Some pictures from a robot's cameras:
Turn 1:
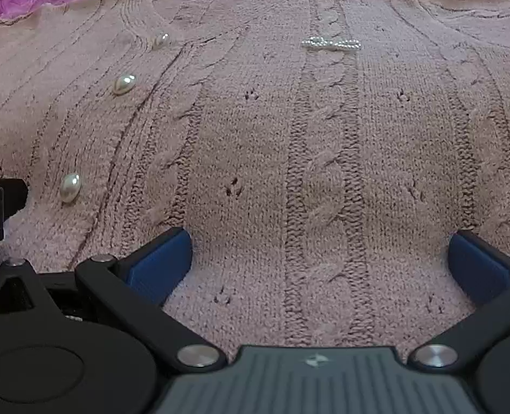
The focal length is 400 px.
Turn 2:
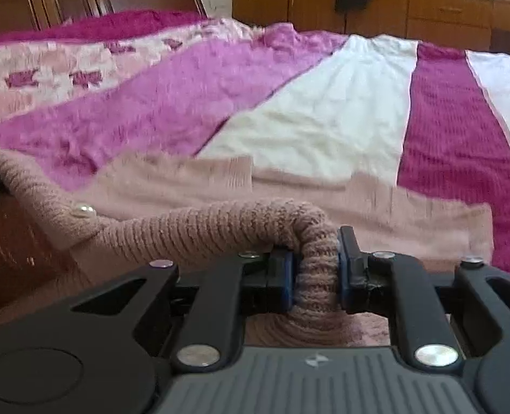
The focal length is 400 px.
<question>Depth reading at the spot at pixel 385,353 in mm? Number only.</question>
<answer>59</answer>
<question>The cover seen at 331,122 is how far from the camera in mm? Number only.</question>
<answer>670</answer>
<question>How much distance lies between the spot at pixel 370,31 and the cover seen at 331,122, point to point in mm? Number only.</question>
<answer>1898</answer>
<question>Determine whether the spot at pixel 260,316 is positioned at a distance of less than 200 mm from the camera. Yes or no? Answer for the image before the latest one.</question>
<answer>Yes</answer>
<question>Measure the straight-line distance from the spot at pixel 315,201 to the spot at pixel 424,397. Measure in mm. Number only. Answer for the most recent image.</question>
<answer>411</answer>
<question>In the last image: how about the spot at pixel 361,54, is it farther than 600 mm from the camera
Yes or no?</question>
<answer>Yes</answer>
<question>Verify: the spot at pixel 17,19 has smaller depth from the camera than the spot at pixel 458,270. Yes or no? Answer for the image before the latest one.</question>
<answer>No</answer>
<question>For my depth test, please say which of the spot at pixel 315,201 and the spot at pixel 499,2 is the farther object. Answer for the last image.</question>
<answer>spot at pixel 499,2</answer>
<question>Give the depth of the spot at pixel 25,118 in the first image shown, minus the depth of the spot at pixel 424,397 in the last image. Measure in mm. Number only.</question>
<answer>146</answer>
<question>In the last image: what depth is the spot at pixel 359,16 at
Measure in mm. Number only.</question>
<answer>2215</answer>
